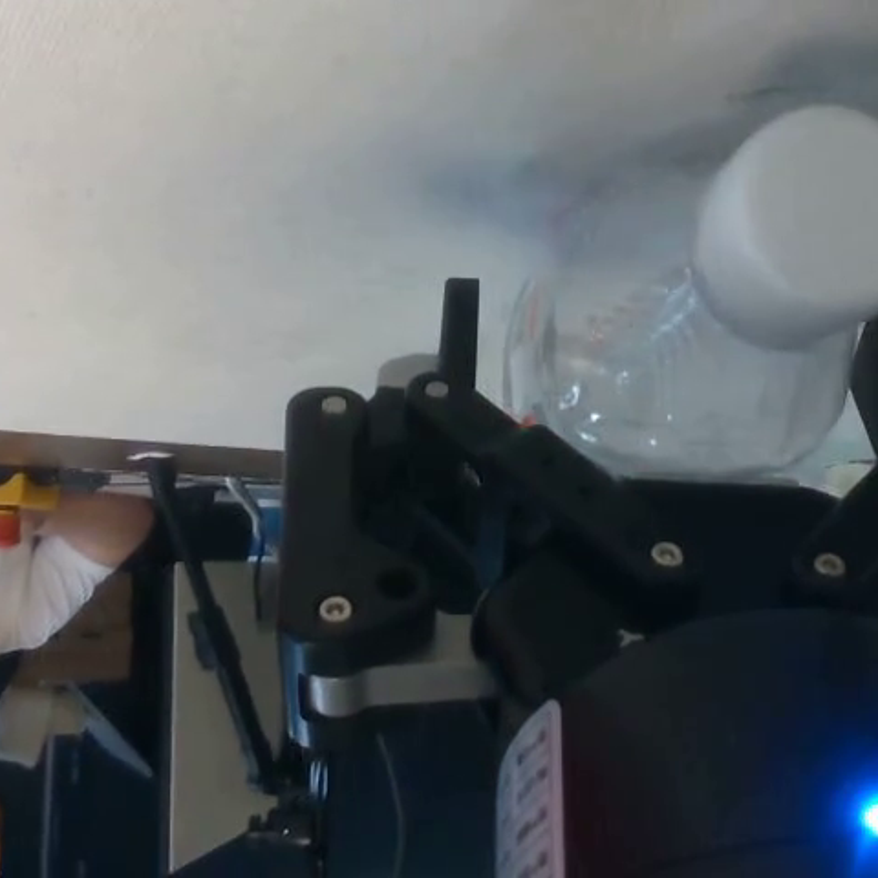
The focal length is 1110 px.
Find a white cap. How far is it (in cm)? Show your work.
Pixel: (816, 224)
Edge pixels: (757, 132), (864, 319)
Size in pixels = √((864 − 757)² + (319 − 132)²) = 215 px
Physical size ≈ 3.2 cm
Depth = focal length × physical size ÷ size in pixels = 1110 × 3.2 ÷ 215 = 16.5 cm
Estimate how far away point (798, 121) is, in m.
0.162
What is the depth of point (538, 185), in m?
0.235
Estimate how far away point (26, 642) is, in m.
1.921
